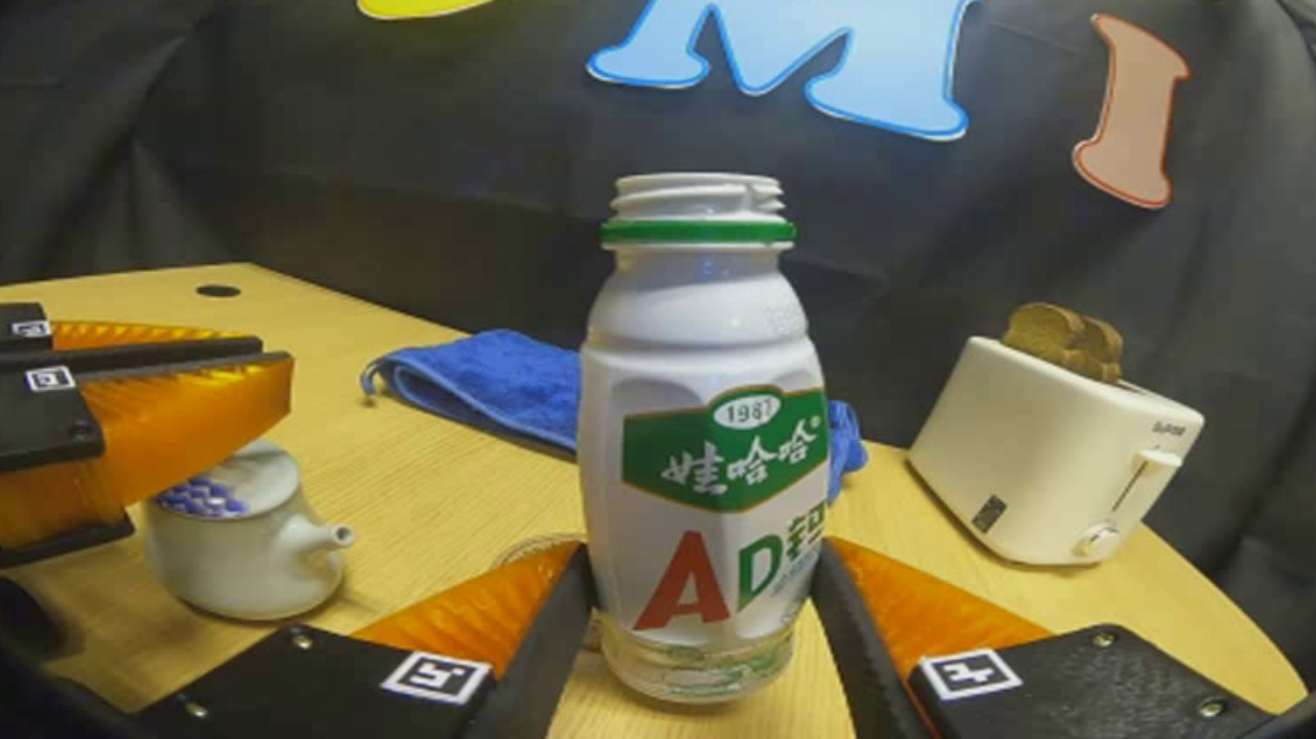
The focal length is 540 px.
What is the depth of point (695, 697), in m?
0.125
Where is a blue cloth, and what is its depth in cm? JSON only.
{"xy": [489, 380], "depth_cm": 36.2}
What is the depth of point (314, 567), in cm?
13.4
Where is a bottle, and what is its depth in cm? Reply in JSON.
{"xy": [701, 367], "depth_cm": 10.0}
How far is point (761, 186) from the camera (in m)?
0.103
